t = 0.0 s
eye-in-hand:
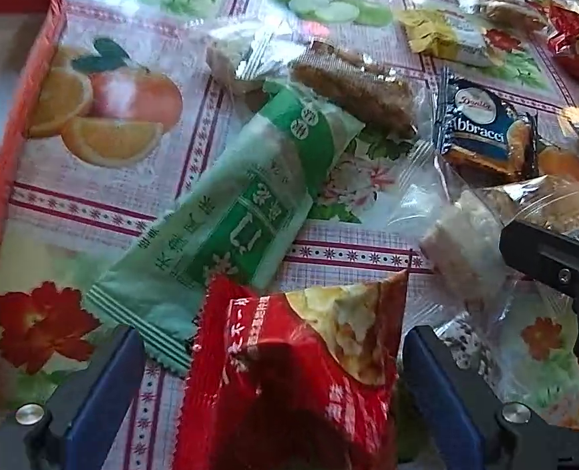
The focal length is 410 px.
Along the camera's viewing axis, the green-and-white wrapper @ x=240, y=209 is 0.144 meters out.
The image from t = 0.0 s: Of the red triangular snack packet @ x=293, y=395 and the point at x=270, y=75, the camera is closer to the red triangular snack packet @ x=293, y=395.
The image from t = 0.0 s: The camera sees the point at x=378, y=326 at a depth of 0.106 meters.
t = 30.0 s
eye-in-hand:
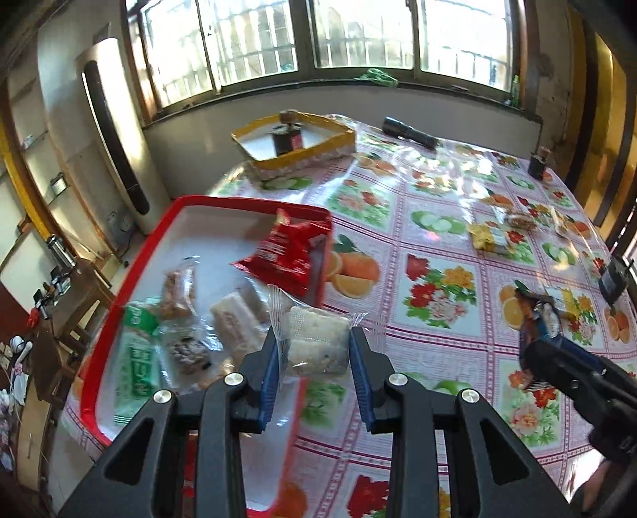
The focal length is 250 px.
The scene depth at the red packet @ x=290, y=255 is 0.214 meters.
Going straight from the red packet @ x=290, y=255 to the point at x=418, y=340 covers 0.144 meters.
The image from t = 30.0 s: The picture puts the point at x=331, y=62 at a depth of 1.066 meters.
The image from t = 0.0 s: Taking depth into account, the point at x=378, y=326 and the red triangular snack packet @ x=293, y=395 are 0.031 meters apart.
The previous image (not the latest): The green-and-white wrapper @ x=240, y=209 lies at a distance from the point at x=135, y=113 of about 0.075 meters.
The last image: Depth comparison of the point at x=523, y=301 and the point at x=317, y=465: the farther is the point at x=523, y=301.
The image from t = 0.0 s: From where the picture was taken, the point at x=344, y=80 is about 0.178 meters away.
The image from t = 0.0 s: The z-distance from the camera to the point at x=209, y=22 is 0.218 meters.
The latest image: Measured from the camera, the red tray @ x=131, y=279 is 0.211 meters away.
